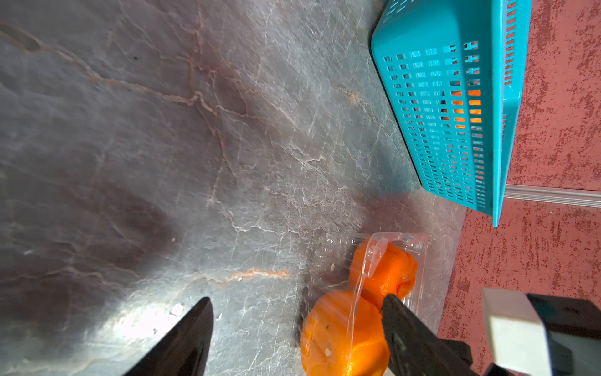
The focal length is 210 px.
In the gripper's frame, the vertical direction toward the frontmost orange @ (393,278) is down.
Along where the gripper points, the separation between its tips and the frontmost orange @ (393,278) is 8.7 centimetres.
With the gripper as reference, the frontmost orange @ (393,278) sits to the right.
